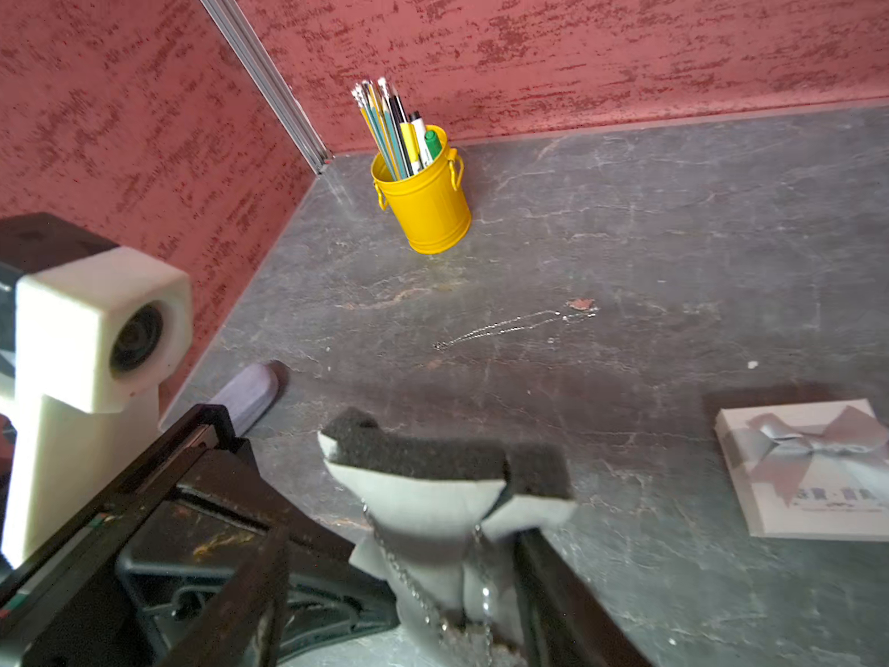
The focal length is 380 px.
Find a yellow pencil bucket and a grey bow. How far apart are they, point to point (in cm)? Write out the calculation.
Yellow pencil bucket: at (426, 196), depth: about 44.6 cm
Grey bow: at (821, 442), depth: about 23.5 cm
Offset in the image plane: about 31.0 cm
Depth offset = 44.6 - 23.5 = 21.1 cm
Straight-line distance = sqrt(offset in the image plane^2 + depth offset^2) = sqrt(31.0^2 + 21.1^2) = 37.5 cm
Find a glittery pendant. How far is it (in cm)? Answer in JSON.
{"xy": [467, 642], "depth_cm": 9.6}
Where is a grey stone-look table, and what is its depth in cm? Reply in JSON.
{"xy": [682, 237], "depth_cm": 38.0}
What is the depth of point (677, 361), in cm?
32.9
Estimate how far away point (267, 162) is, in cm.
74.5
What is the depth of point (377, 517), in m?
0.098
